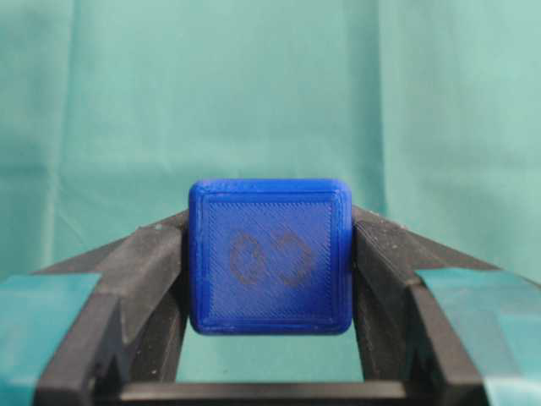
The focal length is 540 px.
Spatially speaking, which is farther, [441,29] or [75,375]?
[441,29]

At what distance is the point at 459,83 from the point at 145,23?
24.2 centimetres

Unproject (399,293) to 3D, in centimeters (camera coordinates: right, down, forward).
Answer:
(2.7, 1.9, 10.6)

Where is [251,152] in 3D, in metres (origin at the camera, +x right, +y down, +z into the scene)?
(-0.007, -0.035, 0.394)

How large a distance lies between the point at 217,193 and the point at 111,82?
0.971ft

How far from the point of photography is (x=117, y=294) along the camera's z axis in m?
0.095

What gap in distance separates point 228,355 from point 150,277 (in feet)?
0.878

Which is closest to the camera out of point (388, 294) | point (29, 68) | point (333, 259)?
point (388, 294)

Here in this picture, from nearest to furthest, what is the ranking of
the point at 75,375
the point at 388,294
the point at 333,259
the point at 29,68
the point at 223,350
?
1. the point at 75,375
2. the point at 388,294
3. the point at 333,259
4. the point at 223,350
5. the point at 29,68

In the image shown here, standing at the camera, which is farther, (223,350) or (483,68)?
(483,68)

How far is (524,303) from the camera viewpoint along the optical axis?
0.300 ft

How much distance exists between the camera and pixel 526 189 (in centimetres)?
39.0

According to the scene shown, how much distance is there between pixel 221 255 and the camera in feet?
0.448

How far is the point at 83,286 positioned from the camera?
96 millimetres

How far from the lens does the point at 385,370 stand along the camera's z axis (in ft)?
0.404

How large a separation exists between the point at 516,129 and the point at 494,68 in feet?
0.163

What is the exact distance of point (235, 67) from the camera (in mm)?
405

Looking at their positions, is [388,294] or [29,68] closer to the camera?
[388,294]

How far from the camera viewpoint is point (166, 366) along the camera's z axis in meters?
0.130

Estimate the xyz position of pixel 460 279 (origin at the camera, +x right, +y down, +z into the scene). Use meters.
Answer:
(0.037, 0.015, 0.100)

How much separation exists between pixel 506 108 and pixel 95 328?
388 mm

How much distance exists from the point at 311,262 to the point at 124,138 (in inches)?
11.31

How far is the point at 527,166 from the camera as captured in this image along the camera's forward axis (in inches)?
15.48
